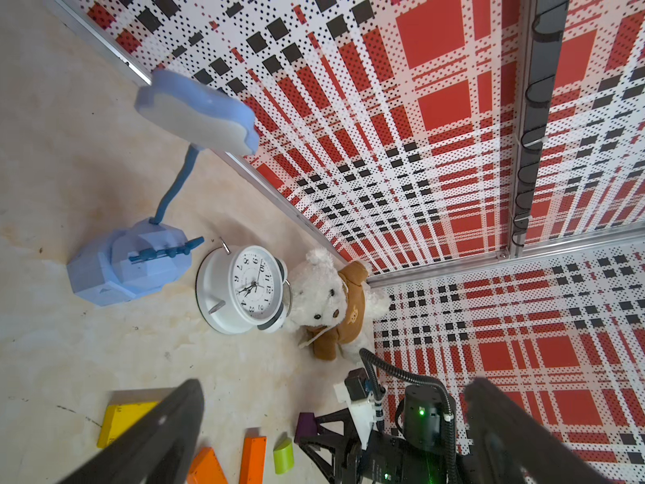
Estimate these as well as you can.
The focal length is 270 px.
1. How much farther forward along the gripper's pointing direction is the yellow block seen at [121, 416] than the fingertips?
8.3 cm.
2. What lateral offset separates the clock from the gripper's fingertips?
Left: 11.8 cm.
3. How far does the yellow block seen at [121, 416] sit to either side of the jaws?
Left: 18.3 cm.
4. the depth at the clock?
35.6 cm.
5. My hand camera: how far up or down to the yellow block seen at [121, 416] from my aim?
Down: 14.5 cm.
